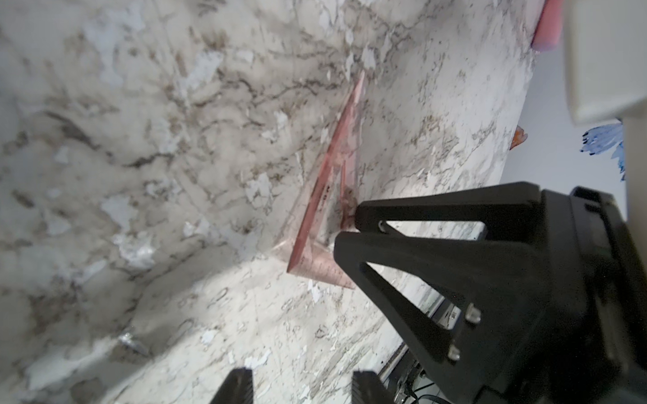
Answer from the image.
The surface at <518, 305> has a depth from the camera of 0.09 m.
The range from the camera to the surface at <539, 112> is 0.53 m.
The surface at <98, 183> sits 0.07 m from the camera.
